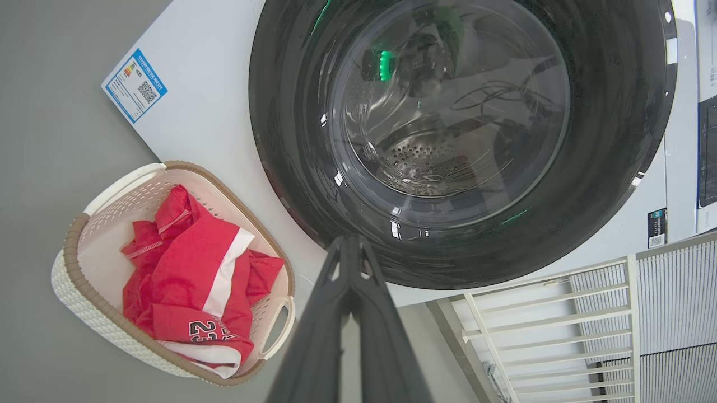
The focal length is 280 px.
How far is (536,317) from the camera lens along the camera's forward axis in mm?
1202

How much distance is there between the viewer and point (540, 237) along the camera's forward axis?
1.147 ft

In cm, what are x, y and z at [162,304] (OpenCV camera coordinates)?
(-24.6, 14.1, 33.9)

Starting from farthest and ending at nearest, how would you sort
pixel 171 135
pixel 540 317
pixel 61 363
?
pixel 540 317 → pixel 171 135 → pixel 61 363

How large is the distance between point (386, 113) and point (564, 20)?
0.205 metres

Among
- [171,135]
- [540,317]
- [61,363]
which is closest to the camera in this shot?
[61,363]

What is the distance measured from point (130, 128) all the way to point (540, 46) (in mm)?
605

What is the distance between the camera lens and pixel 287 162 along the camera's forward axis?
373mm

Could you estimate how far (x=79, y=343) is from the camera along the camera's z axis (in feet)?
1.018

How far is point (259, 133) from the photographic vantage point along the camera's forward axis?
0.359 metres

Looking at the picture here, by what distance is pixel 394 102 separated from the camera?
35.8 centimetres

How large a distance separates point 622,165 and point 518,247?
0.146 m

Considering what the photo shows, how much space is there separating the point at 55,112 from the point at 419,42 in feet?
1.670

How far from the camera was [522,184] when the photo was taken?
0.352 metres

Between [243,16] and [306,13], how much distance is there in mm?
90

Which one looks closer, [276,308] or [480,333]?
[276,308]

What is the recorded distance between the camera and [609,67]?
251mm

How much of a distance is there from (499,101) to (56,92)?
613mm

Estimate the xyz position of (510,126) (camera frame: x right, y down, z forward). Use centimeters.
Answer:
(18.7, -8.3, 33.2)

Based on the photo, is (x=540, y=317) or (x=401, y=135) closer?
(x=401, y=135)

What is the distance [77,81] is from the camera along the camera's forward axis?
0.405m

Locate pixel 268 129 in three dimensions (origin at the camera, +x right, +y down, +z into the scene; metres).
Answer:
(-0.114, -0.083, 0.353)
